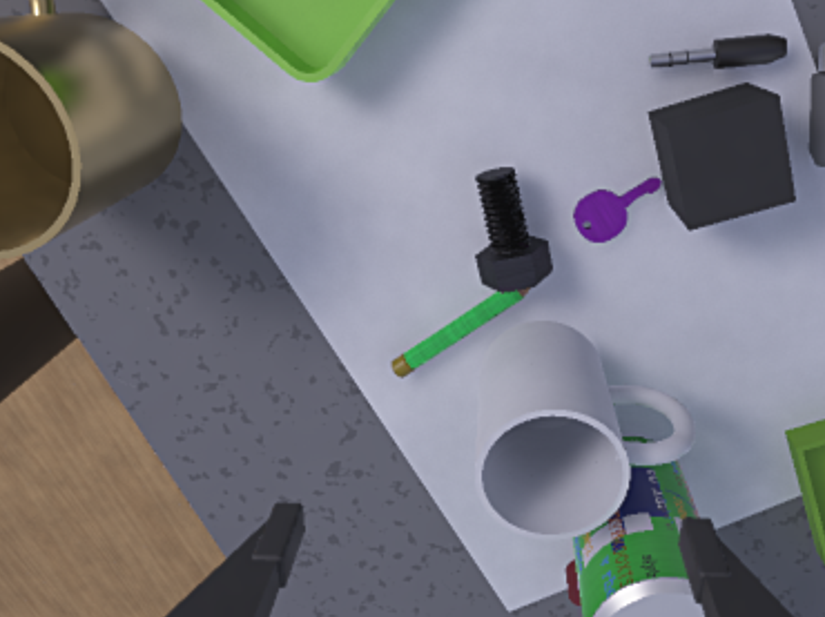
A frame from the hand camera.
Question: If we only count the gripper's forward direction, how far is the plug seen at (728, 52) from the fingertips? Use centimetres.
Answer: 23.4

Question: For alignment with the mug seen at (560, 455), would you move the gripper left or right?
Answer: right

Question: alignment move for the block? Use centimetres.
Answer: right by 9.3 and up by 3.4

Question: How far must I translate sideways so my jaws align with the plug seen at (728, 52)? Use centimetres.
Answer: right by 9.9

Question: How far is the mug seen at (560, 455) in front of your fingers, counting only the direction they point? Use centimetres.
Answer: 20.7

